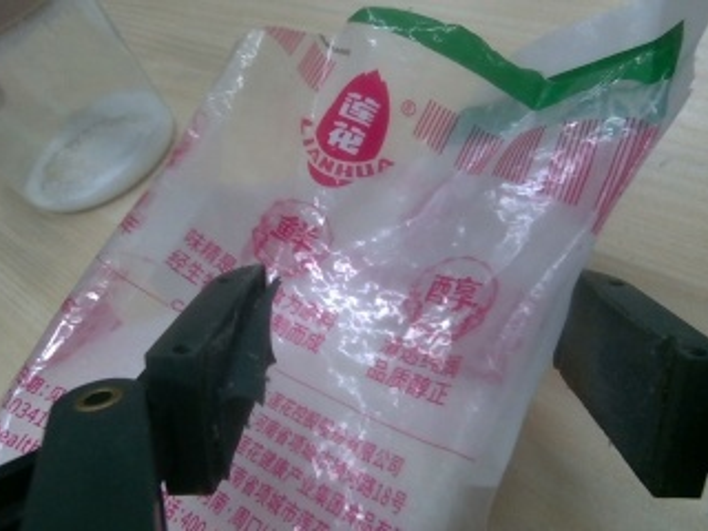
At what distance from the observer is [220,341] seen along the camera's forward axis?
0.233 ft

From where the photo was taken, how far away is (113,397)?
0.211ft

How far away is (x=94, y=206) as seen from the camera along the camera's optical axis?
221 mm

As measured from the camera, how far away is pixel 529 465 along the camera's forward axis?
0.405ft

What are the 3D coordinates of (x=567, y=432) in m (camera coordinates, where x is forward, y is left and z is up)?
(0.126, -0.057, -0.044)

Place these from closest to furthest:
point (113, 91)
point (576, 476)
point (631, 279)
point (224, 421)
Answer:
point (224, 421)
point (576, 476)
point (631, 279)
point (113, 91)

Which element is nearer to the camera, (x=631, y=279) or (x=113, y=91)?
(x=631, y=279)

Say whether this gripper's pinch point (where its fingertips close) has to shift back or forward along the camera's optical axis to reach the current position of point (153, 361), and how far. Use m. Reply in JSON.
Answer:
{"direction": "back", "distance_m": 0.048}

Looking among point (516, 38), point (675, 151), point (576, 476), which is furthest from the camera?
point (516, 38)

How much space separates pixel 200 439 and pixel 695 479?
0.235ft

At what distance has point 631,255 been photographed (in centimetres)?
14.9

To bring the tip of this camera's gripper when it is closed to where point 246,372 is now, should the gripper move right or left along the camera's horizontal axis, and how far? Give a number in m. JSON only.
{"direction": "left", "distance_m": 0.030}

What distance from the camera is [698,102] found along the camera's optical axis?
0.583 feet

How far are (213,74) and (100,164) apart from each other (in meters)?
0.09

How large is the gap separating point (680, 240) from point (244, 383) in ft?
0.47

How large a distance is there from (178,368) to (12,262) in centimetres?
20.1

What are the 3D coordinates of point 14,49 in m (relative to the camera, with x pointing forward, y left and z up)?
(0.168, 0.117, 0.074)

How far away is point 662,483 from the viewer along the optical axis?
0.229ft

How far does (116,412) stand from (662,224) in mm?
162

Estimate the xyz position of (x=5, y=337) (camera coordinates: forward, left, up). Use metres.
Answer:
(0.191, 0.136, -0.028)

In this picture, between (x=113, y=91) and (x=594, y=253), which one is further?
(x=113, y=91)

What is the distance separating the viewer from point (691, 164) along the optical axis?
0.534 feet

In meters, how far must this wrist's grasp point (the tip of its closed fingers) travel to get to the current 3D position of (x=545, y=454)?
0.06

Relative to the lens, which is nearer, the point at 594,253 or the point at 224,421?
the point at 224,421

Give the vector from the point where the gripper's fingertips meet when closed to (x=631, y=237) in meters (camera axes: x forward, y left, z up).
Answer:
(0.040, -0.078, 0.016)

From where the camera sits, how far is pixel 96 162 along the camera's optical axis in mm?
207

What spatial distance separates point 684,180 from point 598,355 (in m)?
0.11
